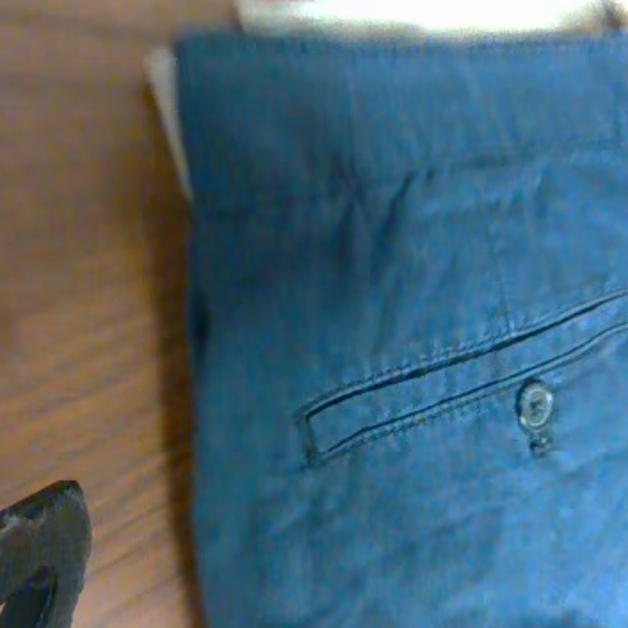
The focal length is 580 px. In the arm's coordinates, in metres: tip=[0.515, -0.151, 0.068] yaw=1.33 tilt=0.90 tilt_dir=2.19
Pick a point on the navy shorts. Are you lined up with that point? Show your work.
Navy shorts: pixel (470, 363)
Where the gripper would land if it went straight down: (208, 496)
Offset right in the picture ≈ 0.066 m
Offset up in the picture ≈ 0.036 m
Picture right, in the arm's axes = (cos(yaw), sin(yaw)) = (cos(1.33), sin(1.33)) = (0.238, 0.971)
Picture up, in the arm's axes = (-sin(yaw), cos(yaw)) = (-0.971, 0.238)
Move = offset right × picture right + offset up × picture up = 0.066 × (0.238, 0.971) + 0.036 × (-0.971, 0.238) = (-0.019, 0.073) m
Goal = tip + move = (0.515, -0.151) + (-0.019, 0.073) = (0.496, -0.078) m
Length of the move = √((-0.019)² + 0.073²) = 0.075 m
Lined up (within 0.02 m)? 0.075 ≥ 0.02, so no
